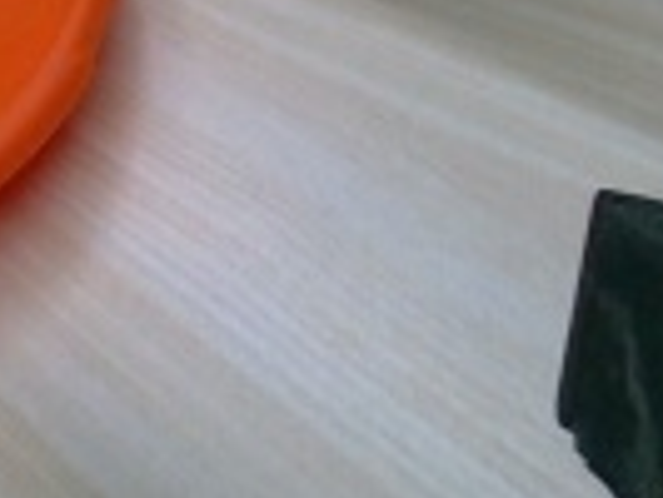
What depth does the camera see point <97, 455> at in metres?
0.160
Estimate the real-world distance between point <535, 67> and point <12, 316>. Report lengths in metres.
0.098
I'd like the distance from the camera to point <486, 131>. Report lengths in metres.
0.190
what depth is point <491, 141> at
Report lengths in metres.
0.188
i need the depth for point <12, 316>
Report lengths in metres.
0.173
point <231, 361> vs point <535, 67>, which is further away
point <535, 67>
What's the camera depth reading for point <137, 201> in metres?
0.185
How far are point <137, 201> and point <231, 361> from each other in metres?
0.035
